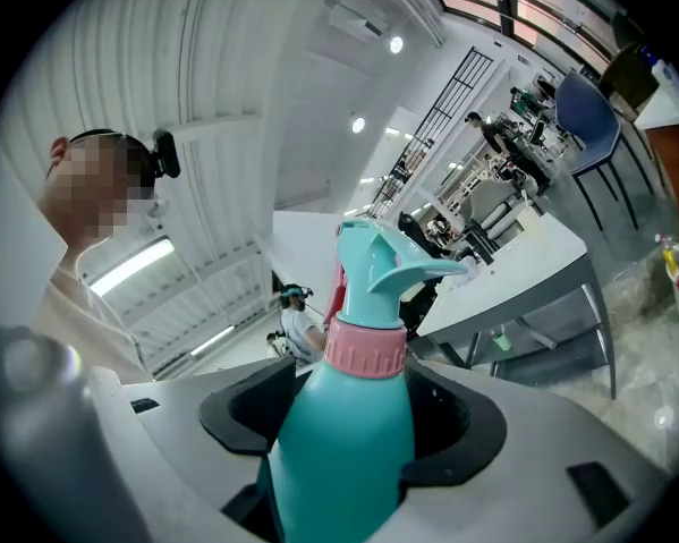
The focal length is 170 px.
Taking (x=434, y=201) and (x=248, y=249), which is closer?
(x=248, y=249)

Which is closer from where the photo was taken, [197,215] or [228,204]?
[197,215]

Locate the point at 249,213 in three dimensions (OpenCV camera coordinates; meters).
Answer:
(-1.180, -0.766, 2.071)

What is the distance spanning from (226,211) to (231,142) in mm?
835

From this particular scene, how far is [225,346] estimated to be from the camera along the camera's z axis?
146.31 inches

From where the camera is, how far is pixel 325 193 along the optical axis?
7.44 m

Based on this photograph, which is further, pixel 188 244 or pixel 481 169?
pixel 481 169

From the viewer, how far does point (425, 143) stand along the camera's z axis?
15.349 feet

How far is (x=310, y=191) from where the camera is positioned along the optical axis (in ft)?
21.85

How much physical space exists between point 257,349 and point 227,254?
2773 millimetres

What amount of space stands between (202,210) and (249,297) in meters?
2.64

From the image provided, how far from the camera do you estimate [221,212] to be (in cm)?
178.1

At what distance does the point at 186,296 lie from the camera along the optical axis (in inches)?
90.88

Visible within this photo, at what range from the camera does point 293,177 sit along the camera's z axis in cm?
553.7

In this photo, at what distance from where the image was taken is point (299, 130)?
4205 mm

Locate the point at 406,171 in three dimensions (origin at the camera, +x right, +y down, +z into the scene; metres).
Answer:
(2.483, -3.767, 5.702)

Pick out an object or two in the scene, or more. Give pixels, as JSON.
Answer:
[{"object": "bottle", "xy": [349, 443]}]

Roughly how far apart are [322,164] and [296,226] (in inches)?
155.04
